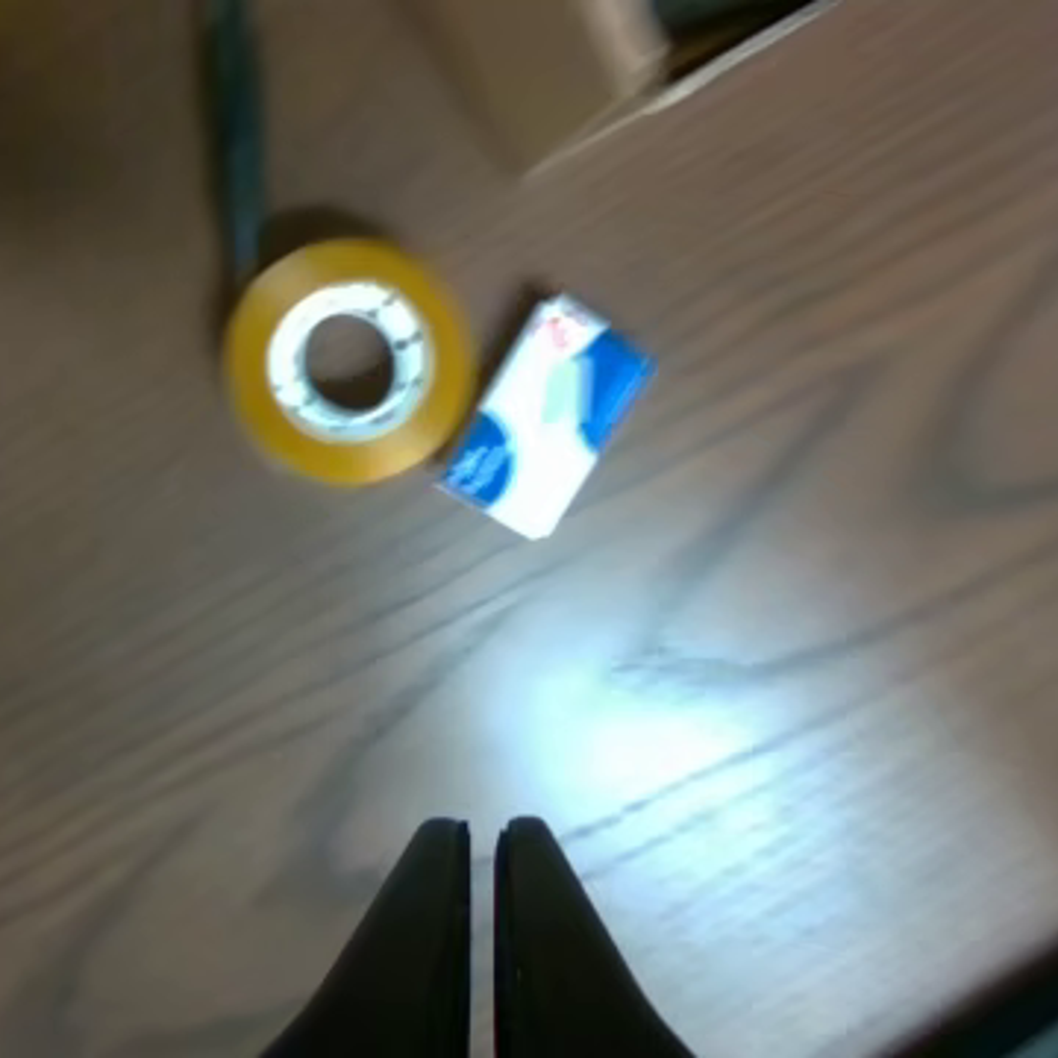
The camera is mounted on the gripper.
Would the yellow tape roll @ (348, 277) be on the right or left hand side of a person looking over the camera's shoulder?
left
If the robot turns its camera a little to the right, does the yellow tape roll move toward the middle of the view?
no
